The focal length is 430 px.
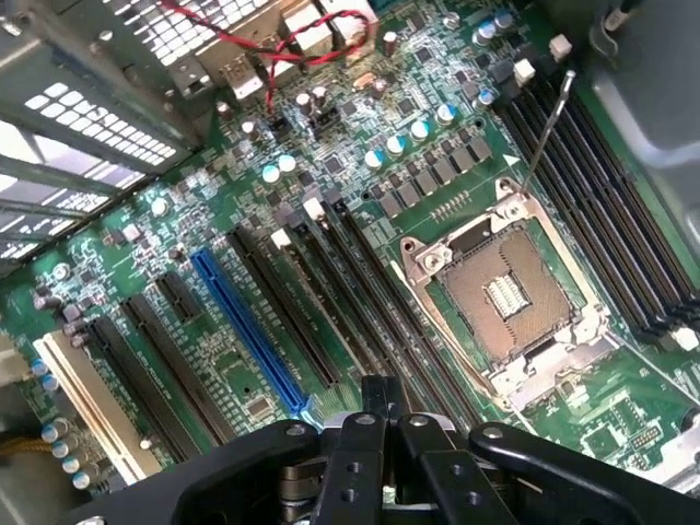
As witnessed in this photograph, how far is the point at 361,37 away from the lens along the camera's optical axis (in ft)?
0.624

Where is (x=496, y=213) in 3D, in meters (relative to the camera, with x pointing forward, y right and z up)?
(0.211, 0.072, 0.026)

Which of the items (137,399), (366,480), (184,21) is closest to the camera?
(366,480)

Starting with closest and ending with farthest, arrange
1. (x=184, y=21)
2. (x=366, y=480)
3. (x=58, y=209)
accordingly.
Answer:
(x=366, y=480) → (x=184, y=21) → (x=58, y=209)

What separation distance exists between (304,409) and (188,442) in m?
0.063

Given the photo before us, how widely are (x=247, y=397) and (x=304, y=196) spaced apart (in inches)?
4.10

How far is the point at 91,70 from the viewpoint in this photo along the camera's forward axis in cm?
12.2

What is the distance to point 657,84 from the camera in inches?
7.20

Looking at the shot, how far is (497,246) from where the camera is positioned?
21.2 cm

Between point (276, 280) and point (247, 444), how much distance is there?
0.387ft

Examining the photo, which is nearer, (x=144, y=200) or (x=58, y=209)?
(x=58, y=209)

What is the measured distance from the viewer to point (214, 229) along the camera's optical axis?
0.699ft

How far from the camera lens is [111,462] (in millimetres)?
215

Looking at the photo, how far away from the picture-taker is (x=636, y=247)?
0.690 feet

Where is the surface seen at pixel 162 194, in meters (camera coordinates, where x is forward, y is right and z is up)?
(0.212, -0.093, 0.036)

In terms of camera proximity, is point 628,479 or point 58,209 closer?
point 628,479

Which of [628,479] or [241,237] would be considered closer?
[628,479]

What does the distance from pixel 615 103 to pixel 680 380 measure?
0.144 metres

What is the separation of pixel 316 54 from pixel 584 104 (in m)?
0.132

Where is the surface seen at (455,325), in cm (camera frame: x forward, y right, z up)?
(21.5, 5.3, -2.9)

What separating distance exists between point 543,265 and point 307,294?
11.7 cm

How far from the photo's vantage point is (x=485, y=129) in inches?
8.38

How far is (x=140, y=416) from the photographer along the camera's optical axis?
0.706 ft
